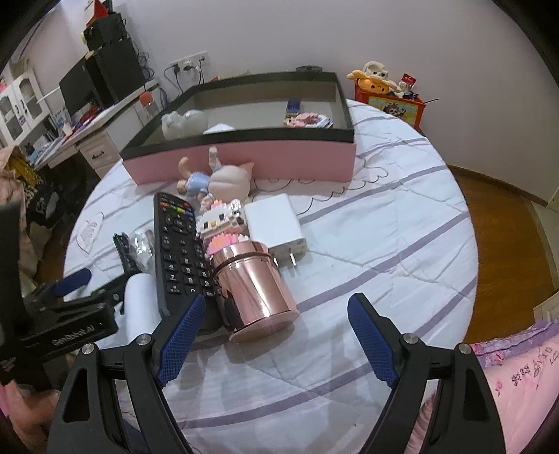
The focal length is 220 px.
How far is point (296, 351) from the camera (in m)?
0.126
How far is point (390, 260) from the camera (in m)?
0.152
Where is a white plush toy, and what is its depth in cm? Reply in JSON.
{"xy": [193, 123], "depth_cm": 25.5}
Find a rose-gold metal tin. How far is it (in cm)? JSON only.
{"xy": [257, 305], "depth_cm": 11.0}
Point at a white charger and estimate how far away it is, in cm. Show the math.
Position in the image: (272, 221)
Edge pixels: (262, 199), (286, 259)
Apparent span = sqrt((286 - 262)**2 + (259 - 199)**2) = 65 px
Actual span ~ 5.3 cm
Distance from the camera = focal length * actual span / apparent span = 220 * 5.3 / 65 = 17.9 cm
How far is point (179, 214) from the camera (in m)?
0.183
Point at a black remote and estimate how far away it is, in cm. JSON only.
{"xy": [183, 271], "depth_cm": 13.6}
